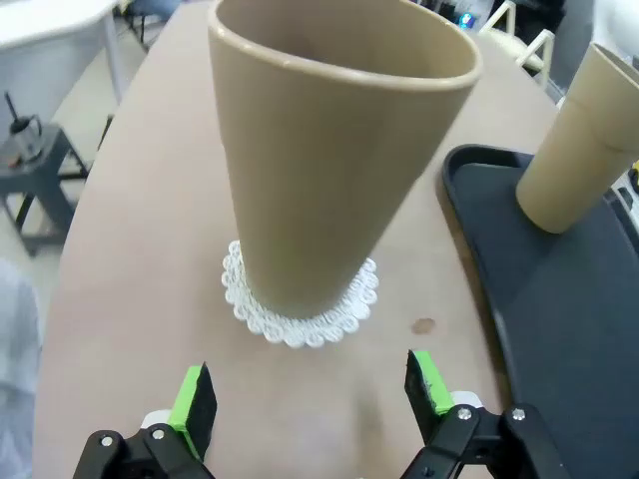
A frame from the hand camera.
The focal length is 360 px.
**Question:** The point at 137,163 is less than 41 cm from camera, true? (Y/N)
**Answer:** Y

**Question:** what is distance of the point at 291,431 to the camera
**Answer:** About 17.2 cm

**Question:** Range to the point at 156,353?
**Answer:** About 18.4 cm

